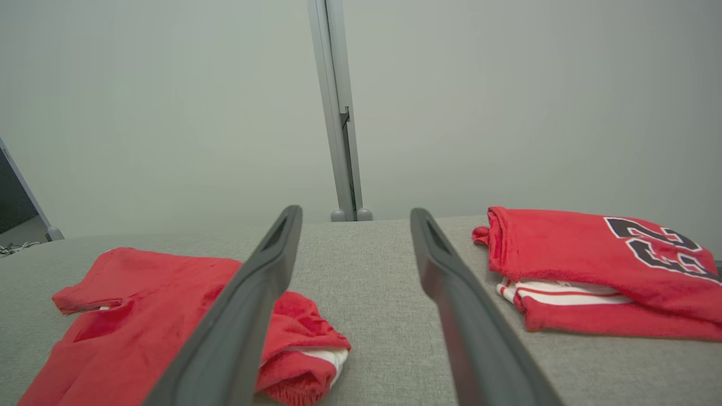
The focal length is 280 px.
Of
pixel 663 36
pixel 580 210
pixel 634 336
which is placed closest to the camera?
pixel 634 336

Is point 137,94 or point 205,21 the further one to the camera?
point 137,94

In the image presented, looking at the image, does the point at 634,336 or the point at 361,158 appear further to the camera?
the point at 361,158

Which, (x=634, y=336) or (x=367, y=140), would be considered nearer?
(x=634, y=336)

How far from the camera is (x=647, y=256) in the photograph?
24.5 cm

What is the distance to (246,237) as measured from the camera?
41.8 centimetres

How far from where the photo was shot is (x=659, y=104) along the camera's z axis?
54.0cm

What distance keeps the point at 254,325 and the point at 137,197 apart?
955 mm

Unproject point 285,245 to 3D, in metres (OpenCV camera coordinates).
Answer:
(-0.023, 0.014, 0.085)

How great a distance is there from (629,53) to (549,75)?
0.15m

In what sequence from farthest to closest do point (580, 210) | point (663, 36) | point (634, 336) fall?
point (580, 210), point (663, 36), point (634, 336)

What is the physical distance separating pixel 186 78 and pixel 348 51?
38.2 centimetres

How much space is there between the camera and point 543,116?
580 mm

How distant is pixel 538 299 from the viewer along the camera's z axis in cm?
22.8

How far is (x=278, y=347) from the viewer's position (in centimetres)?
17.0

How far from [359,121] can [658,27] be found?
1.979 ft

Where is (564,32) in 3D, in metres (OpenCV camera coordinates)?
(0.391, -0.317, 0.513)

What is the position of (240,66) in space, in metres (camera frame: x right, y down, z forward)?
(-0.265, -0.292, 0.607)

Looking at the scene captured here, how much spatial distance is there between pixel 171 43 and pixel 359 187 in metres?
0.53

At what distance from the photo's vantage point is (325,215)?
742mm

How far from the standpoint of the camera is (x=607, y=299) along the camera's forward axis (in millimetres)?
227

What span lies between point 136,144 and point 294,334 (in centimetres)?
79.8

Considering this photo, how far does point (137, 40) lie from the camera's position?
605 millimetres
